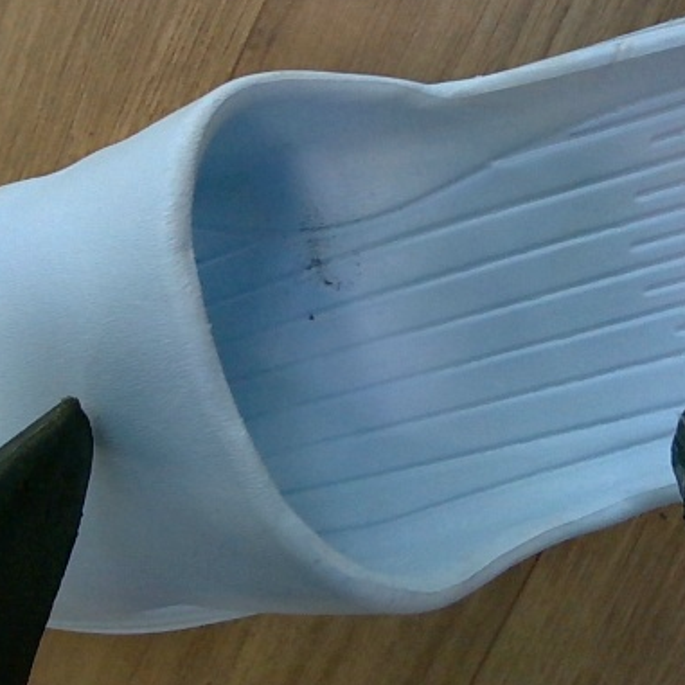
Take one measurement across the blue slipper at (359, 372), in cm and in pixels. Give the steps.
Actual size: about 8.3 cm
Opposite edges: (317, 73), (393, 612)
Apparent size = sqrt((393 - 317)^2 + (612 - 73)^2) = 544 px
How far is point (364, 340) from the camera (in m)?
0.14
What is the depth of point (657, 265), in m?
0.13
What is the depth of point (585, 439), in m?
0.13
